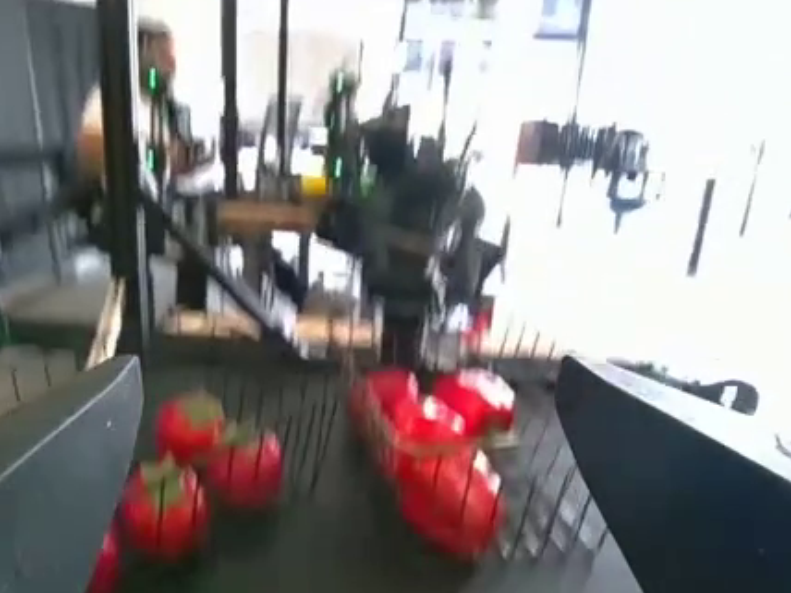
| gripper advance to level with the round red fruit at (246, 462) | 0.321 m |
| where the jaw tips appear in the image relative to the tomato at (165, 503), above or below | Above |
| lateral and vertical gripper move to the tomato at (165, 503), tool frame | Left by 0.116 m / down by 0.252 m |
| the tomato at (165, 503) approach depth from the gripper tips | 0.263 m |
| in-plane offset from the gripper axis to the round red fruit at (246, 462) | Left by 0.062 m / down by 0.259 m |
